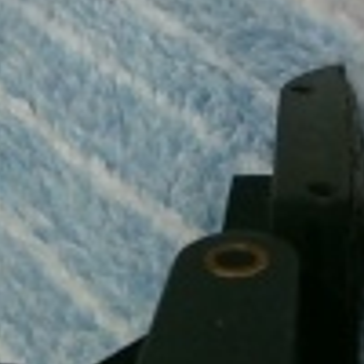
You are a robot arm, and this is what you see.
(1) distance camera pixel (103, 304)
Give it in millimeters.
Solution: 105 millimeters
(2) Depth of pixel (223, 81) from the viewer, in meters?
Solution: 0.110 meters
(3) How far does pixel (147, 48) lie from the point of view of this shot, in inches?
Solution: 4.9 inches
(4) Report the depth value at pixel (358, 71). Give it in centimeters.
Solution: 9.6 centimeters
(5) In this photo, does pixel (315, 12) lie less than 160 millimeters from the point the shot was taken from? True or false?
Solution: true
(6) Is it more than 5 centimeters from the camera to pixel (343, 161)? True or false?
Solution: true
